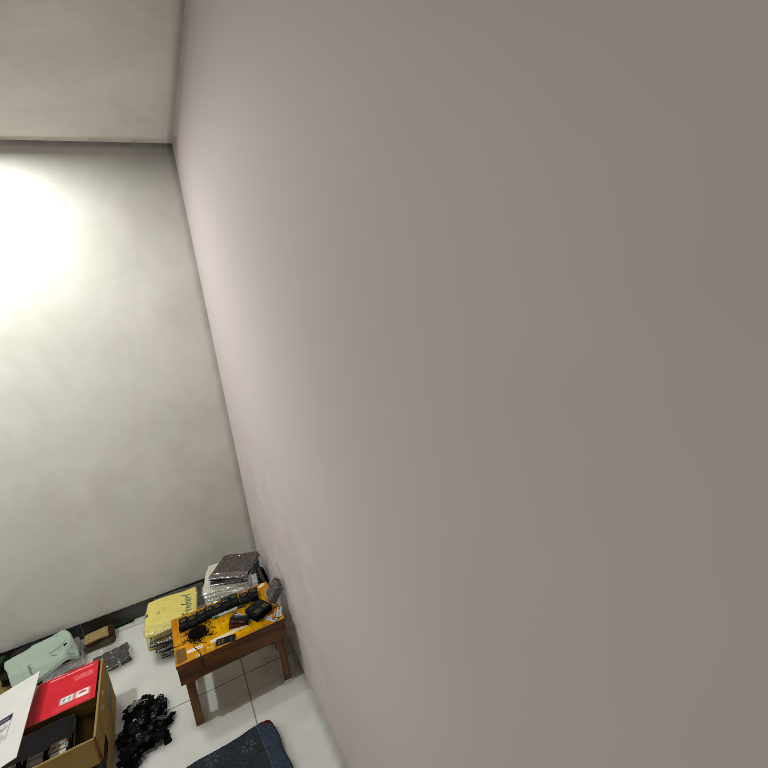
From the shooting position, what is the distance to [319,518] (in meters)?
1.282

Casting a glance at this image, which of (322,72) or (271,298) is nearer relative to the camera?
(322,72)

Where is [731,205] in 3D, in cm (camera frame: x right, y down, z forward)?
(19.7, -10.1, 25.3)

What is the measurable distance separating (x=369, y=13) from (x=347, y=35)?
0.066 meters

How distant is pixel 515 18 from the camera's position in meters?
0.355

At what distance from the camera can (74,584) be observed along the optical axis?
264.1 centimetres

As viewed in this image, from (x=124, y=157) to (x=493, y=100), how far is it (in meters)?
2.823

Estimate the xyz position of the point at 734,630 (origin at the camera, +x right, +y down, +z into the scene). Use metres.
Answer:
(0.236, 0.166, 0.301)

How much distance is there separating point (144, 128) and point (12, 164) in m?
0.685

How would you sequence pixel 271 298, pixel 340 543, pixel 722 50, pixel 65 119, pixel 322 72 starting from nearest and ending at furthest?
pixel 722 50
pixel 322 72
pixel 340 543
pixel 271 298
pixel 65 119

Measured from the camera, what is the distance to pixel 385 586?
0.902 meters

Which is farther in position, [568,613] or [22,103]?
[22,103]

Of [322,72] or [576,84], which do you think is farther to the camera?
[322,72]

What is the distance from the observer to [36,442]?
2479mm

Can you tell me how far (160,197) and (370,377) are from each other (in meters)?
2.506

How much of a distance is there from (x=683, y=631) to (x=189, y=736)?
2383mm

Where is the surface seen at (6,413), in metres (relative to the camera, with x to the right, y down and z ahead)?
(-2.033, 0.159, 2.404)

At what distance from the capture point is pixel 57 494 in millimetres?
2551

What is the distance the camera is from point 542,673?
0.499 metres

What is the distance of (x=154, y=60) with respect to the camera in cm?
177.2

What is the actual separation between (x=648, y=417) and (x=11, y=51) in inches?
91.89

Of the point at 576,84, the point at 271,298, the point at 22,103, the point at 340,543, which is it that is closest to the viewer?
the point at 576,84

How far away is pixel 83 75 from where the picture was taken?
1.809m
